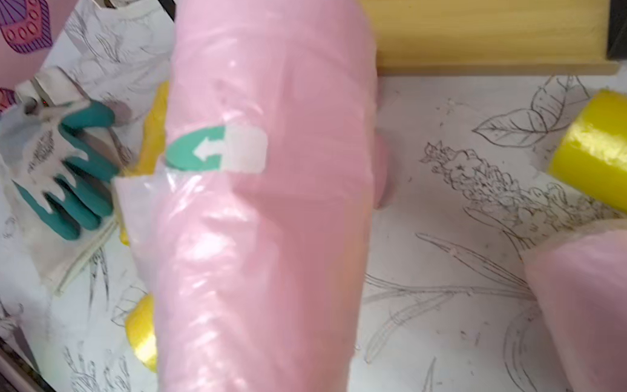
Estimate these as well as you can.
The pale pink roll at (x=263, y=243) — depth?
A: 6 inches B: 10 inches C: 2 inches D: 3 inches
D
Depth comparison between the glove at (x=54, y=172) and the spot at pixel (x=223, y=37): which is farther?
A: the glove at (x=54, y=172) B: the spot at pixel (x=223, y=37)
A
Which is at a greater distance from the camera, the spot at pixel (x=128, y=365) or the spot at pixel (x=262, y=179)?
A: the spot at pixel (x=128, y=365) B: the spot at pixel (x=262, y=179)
A
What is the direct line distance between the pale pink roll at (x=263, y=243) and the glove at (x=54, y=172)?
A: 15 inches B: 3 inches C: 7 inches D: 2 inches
A
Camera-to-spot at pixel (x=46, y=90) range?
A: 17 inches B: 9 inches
A
